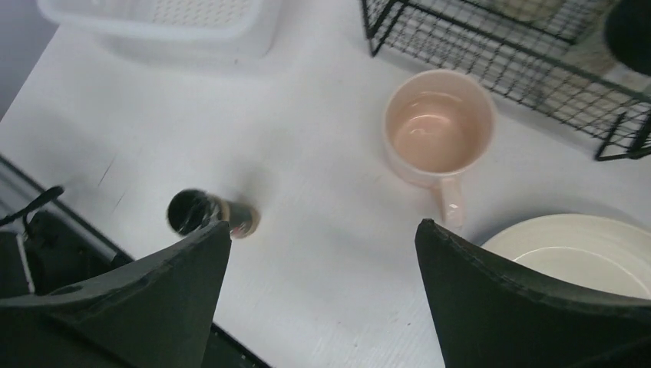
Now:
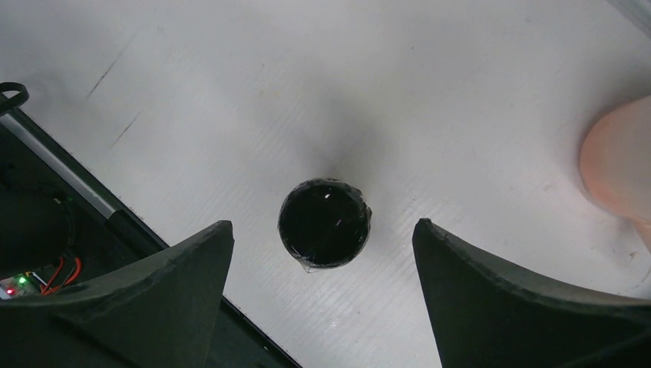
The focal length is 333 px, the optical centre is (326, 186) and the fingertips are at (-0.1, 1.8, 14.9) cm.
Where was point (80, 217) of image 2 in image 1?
[95, 261]
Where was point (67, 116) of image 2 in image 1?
[88, 200]
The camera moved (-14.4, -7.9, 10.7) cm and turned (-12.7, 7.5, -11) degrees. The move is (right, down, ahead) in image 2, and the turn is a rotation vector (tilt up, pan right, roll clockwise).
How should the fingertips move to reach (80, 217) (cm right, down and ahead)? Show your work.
Match in image 1: (95, 261)
Lens distortion: small
Without the rotation = (95, 261) rotated by (12.7, -7.5, 11) degrees = (23, 136)
Shift in y = 136 - 217 = -81 px
Pixels from centre = 136 - 186 = -50 px
Depth = (focal length * move down - pixels from centre * move ahead) / shift = (333 * (-7.9) - (-50) * 10.7) / (-81) = (-2630.7 - (-535)) / (-81) = -2095.7 / (-81) = 25.9 cm
Right of the camera ~ -19.3 cm
Down from the camera ~ 2.4 cm
From the fingertips = (right, down, depth) - fingertips = (-19.3, 2.4, 25.9) - (-0.1, 1.8, 14.9) = (-19.2, 0.6, 11.0) cm
Would the fingertips close on that exact spot? no
